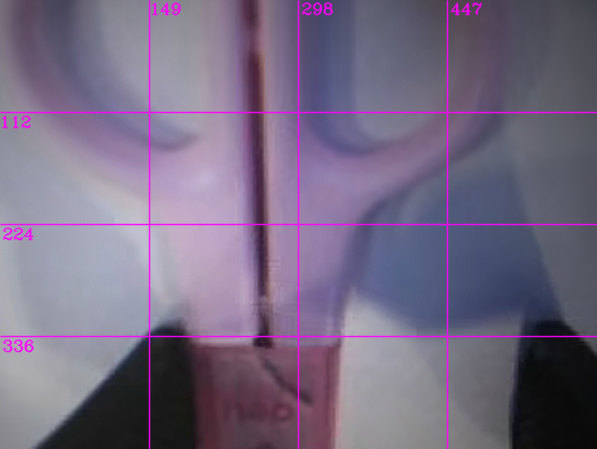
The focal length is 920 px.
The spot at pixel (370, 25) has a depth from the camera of 10.0 centimetres.
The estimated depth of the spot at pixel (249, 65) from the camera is 10.1 centimetres.
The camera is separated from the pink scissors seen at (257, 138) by 10.5 centimetres.
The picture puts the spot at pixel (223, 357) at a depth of 11.4 centimetres.
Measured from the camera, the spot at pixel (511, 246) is 11.3 centimetres away.
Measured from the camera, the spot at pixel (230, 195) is 10.6 centimetres away.
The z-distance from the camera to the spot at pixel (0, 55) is 10.6 centimetres.
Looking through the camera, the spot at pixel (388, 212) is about 11.2 centimetres away.
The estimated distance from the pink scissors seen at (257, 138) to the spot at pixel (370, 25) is 1.8 centimetres.
